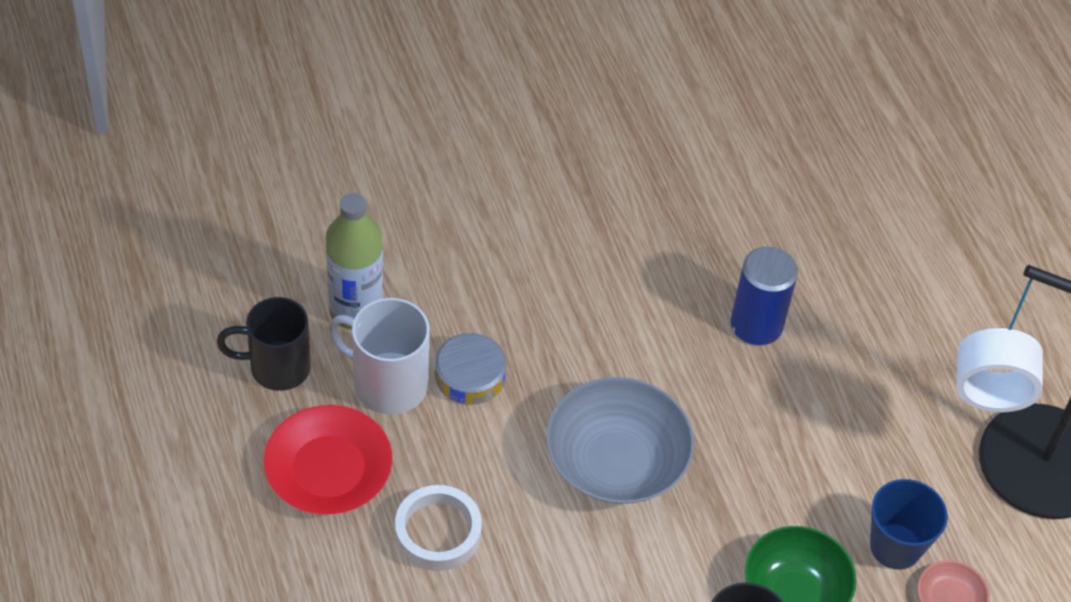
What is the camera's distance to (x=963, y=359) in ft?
7.38

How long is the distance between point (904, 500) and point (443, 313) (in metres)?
0.60

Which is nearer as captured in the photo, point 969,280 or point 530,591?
point 530,591

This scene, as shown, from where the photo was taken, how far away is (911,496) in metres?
2.33

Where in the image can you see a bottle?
(353, 259)

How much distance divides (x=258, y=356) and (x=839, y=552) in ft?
2.31

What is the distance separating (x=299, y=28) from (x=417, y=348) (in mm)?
572

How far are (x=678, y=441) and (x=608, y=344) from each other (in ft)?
0.57

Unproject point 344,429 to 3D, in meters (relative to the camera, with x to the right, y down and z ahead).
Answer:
(-0.223, 0.150, 2.399)

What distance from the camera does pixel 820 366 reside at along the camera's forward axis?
249.9 centimetres

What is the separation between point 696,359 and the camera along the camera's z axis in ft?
8.19

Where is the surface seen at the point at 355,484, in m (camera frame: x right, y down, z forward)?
(-0.207, 0.211, 2.363)

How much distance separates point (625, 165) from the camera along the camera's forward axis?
2668 millimetres

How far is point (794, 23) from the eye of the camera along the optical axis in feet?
9.29

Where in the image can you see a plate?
[328,459]

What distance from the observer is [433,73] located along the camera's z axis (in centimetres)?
274.3

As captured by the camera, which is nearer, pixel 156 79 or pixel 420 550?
pixel 420 550

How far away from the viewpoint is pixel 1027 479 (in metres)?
2.40
